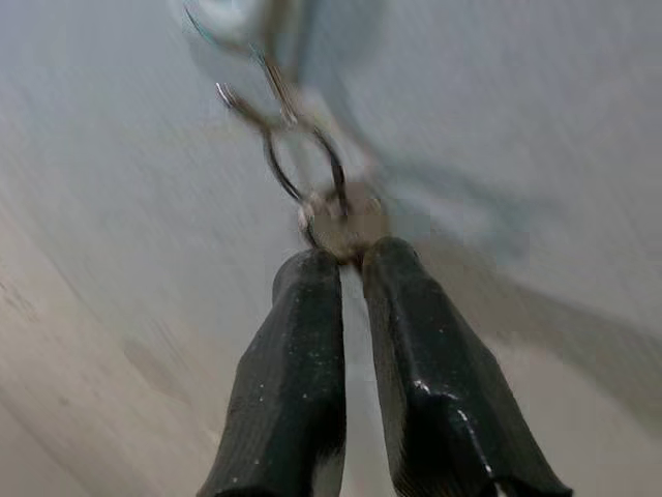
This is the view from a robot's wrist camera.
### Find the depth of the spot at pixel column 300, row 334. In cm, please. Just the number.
6.6

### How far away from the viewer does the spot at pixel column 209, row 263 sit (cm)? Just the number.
18.2

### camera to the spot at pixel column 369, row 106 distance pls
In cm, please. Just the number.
10.6

